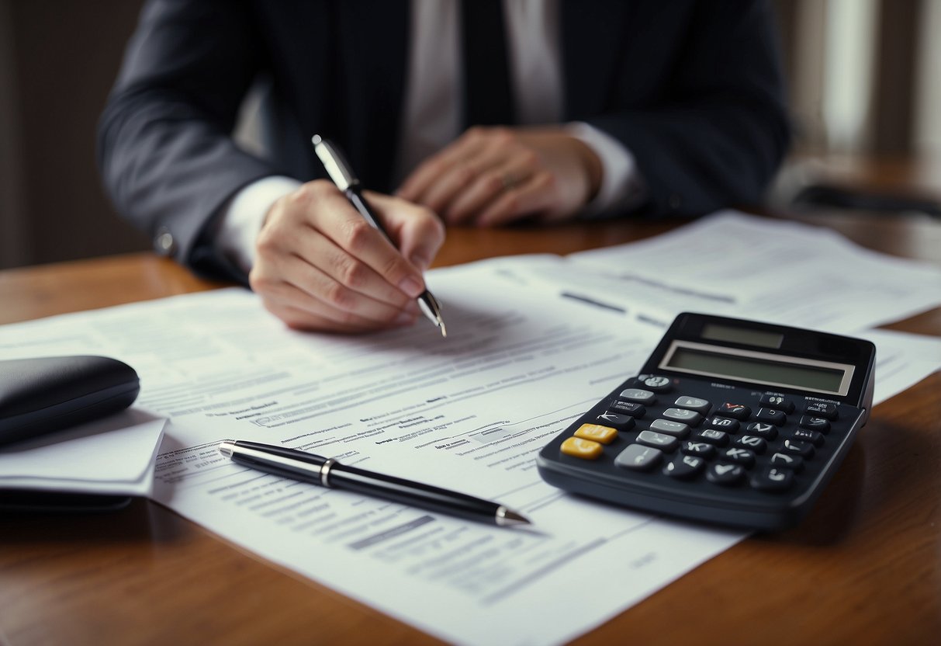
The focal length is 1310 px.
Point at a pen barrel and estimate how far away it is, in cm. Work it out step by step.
Position in the image: (412, 492)
Edge pixels: (331, 474), (495, 513)
Size in pixels = √((495 - 331)² + (513 - 474)²) = 169 px
Real size ≈ 6.5 cm
Distance from the camera = focal length × real size / size in pixels = 1310 × 6.5 / 169 = 50.4 cm
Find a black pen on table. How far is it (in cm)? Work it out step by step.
Position in the image: (366, 482)
Edge pixels: (219, 446), (527, 522)
Size in pixels = √((527 - 219)² + (522 - 446)²) = 317 px
Real size ≈ 12.5 cm
Distance from the camera = focal length × real size / size in pixels = 1310 × 12.5 / 317 = 51.7 cm
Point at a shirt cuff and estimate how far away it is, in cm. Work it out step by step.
Position in the image: (250, 217)
Edge pixels: (226, 257), (276, 175)
Size in pixels = √((276 - 226)² + (257 - 175)²) = 96 px
Real size ≈ 6.1 cm
Distance from the camera = focal length × real size / size in pixels = 1310 × 6.1 / 96 = 83.2 cm
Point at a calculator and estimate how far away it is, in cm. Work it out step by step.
Position in the image: (723, 425)
Edge pixels: (542, 474), (873, 383)
Size in pixels = √((873 - 542)² + (474 - 383)²) = 343 px
Real size ≈ 14.1 cm
Distance from the camera = focal length × real size / size in pixels = 1310 × 14.1 / 343 = 53.9 cm
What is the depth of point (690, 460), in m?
0.510
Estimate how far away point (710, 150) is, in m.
1.091
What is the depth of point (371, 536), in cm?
49.4
